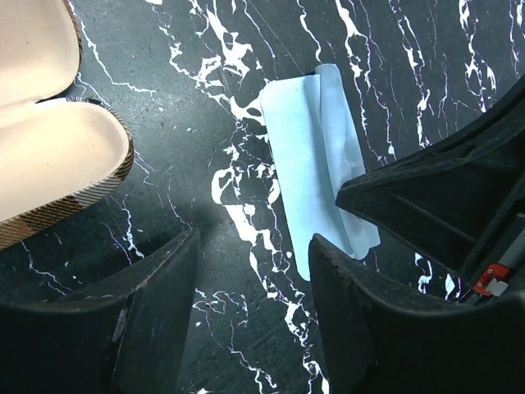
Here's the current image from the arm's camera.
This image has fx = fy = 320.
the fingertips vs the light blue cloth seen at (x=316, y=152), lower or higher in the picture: Lower.
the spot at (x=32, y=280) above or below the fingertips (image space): Below.
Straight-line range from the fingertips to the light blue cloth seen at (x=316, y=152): 98 millimetres.
